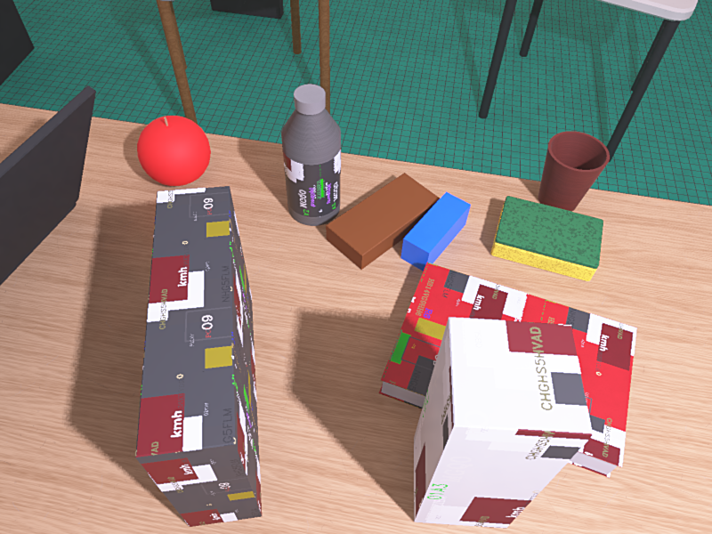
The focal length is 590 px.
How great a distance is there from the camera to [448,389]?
1.126 ft

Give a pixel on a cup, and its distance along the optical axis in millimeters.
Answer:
[566, 180], 637 millimeters

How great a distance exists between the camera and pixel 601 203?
700mm

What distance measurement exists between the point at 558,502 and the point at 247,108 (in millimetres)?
1546

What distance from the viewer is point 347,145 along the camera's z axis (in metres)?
1.695

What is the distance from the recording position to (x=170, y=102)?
178.9cm

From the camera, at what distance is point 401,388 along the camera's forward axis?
20.54 inches

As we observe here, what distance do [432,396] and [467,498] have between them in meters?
0.080

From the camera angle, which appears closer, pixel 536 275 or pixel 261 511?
pixel 261 511

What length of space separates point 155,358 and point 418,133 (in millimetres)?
1464

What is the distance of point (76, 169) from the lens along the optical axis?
59.6cm

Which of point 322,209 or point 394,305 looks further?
point 322,209

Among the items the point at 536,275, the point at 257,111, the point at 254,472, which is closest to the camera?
the point at 254,472

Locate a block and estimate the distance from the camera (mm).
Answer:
[435, 231], 620 mm

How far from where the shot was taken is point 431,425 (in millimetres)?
407

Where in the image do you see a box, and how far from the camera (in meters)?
(497,420), 0.318 meters

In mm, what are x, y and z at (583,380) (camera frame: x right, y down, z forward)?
(204, 102, 526)

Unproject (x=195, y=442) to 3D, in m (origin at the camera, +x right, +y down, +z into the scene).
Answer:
(-0.095, 0.104, 0.346)

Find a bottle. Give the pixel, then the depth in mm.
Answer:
[311,158], 584 mm

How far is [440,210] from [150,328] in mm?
353

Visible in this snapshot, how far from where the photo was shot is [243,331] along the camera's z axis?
1.542 ft
